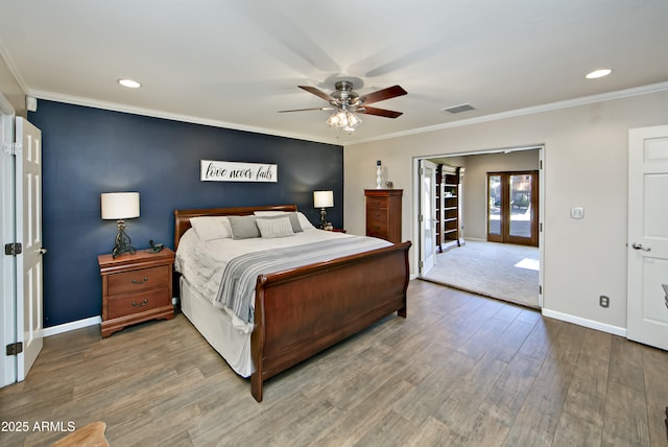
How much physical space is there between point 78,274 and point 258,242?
201 centimetres

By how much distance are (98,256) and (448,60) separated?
13.5 feet

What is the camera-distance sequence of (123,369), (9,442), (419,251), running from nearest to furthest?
(9,442) → (123,369) → (419,251)

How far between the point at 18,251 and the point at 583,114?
544 centimetres

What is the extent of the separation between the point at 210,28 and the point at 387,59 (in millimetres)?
1268

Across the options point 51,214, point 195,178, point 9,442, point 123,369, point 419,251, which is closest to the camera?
point 9,442

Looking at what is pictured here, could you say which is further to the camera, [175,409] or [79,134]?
[79,134]

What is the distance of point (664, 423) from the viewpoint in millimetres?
1947

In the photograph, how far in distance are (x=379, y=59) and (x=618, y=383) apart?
3.15 meters

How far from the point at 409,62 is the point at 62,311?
14.1 ft

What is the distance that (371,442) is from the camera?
6.01 ft

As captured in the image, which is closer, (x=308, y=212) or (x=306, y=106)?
(x=306, y=106)

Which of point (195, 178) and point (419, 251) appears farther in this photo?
point (419, 251)

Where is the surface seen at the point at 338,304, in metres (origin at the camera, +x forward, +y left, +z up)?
(2.78, -0.04, -0.75)

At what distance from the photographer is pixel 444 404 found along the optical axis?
215 centimetres

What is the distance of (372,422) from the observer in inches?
78.4

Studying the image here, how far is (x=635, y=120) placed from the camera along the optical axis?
298 cm

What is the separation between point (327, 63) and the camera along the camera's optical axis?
239 centimetres

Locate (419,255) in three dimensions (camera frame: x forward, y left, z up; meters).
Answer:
(5.17, -1.46, -0.55)

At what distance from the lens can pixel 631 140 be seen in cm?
292

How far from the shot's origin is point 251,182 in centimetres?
473

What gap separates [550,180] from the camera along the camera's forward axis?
3527 millimetres

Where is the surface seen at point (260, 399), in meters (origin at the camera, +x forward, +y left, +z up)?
(2.19, 0.54, -1.28)
